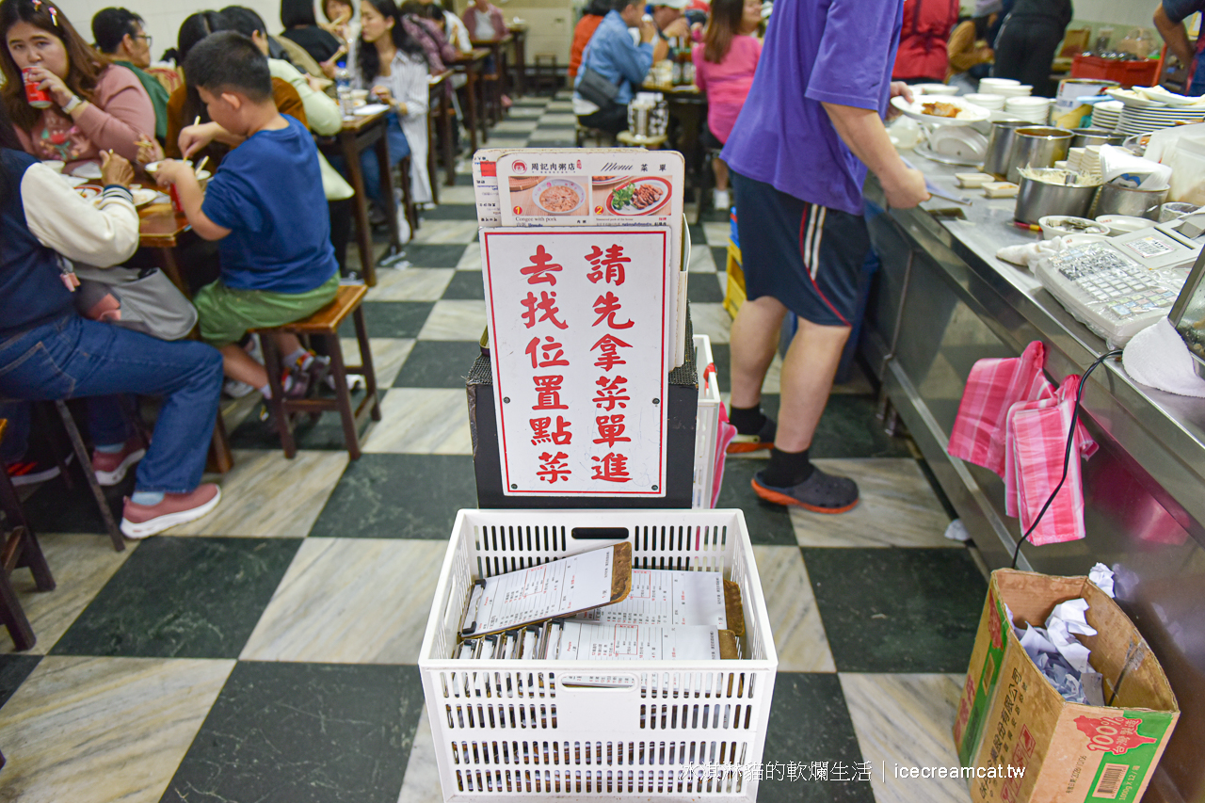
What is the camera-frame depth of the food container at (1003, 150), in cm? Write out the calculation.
Opposite edges: (1025, 120), (997, 179)
True span parallel to the image plane ≈ 18.5 cm
Span in the image = √((1025 - 997)² + (179 - 120)²) = 65 px
Focal length ≈ 720 px
Depth = focal length × true span / span in the image = 720 × 18.5 / 65 = 204.9 cm
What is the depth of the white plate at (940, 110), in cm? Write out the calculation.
Opposite edges: (892, 105), (989, 112)
True span parallel to the image plane ≈ 29.8 cm
Span in the image = √((989 - 892)² + (112 - 105)²) = 97 px
Depth = focal length × true span / span in the image = 720 × 29.8 / 97 = 221.2 cm
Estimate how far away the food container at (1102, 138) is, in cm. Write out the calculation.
Opposite edges: (1073, 137), (1126, 137)
True span parallel to the image plane ≈ 14.5 cm
Span in the image = 1126 - 1073 = 53 px
Depth = focal length × true span / span in the image = 720 × 14.5 / 53 = 197.0 cm
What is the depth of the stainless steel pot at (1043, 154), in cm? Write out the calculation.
Opposite edges: (1009, 155), (1067, 155)
True span parallel to the image plane ≈ 15.2 cm
Span in the image = 1067 - 1009 = 58 px
Depth = focal length × true span / span in the image = 720 × 15.2 / 58 = 188.7 cm
